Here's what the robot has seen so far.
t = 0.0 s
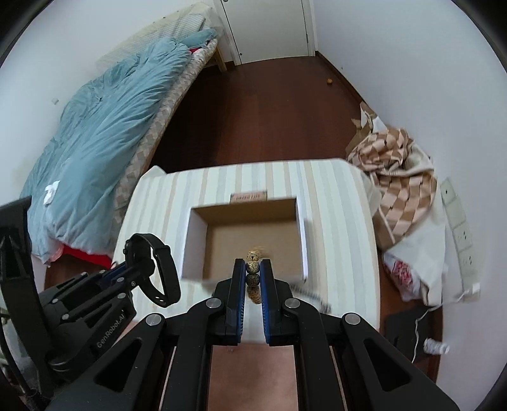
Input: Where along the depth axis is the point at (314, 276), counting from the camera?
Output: ~29.1 cm.
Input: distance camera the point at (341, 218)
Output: ~32.4 cm.
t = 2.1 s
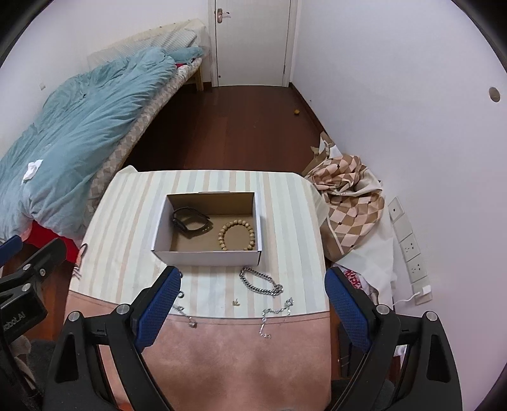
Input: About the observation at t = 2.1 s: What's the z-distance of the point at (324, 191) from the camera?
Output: ~77.5 cm.
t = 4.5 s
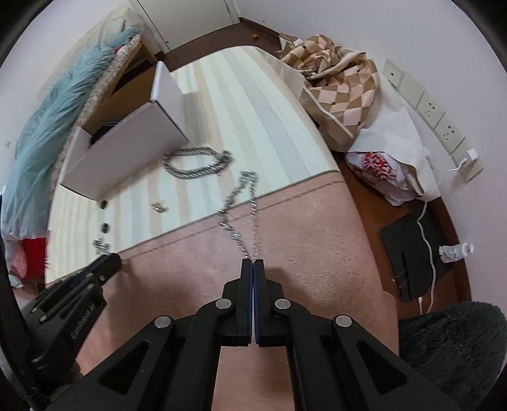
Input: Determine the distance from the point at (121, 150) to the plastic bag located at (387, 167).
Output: ~53.6 cm.
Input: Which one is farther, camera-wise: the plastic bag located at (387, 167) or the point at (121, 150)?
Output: The plastic bag located at (387, 167).
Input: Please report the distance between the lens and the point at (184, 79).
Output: ~26.7 cm.
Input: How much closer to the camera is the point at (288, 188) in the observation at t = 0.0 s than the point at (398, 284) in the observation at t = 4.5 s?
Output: 6.7 cm.
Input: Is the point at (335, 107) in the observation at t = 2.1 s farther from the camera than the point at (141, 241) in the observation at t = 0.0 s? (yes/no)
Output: Yes.
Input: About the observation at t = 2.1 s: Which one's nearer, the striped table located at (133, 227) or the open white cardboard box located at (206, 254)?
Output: The open white cardboard box.
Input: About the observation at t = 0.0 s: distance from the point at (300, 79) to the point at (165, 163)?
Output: ~130.3 cm.
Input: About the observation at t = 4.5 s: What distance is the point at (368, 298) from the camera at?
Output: ~11.6 cm.
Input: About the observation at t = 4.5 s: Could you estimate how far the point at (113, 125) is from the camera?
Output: ~23.0 cm.
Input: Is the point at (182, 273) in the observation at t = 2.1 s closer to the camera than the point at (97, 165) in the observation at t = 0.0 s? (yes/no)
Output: Yes.
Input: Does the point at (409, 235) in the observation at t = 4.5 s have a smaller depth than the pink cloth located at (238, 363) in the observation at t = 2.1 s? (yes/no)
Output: No.
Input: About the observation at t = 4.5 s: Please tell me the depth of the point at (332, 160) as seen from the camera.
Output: ~16.2 cm.
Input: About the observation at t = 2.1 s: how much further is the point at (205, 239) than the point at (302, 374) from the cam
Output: ~13.9 cm.
